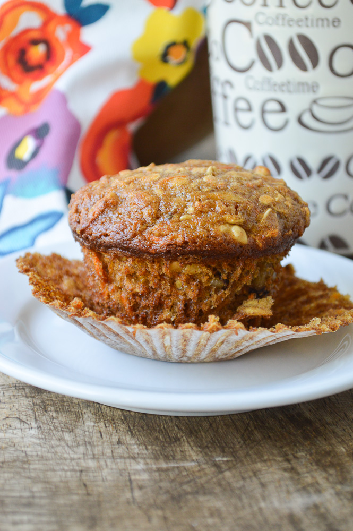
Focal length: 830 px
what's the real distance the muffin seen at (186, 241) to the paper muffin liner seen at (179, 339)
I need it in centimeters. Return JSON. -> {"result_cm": 3.1}
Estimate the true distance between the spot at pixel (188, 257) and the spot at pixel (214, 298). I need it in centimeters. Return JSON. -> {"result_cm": 1.8}
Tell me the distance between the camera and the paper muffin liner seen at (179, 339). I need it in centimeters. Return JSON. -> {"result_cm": 26.0}
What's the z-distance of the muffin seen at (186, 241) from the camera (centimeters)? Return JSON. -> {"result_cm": 26.4}
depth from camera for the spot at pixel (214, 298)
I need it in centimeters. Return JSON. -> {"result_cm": 27.8}
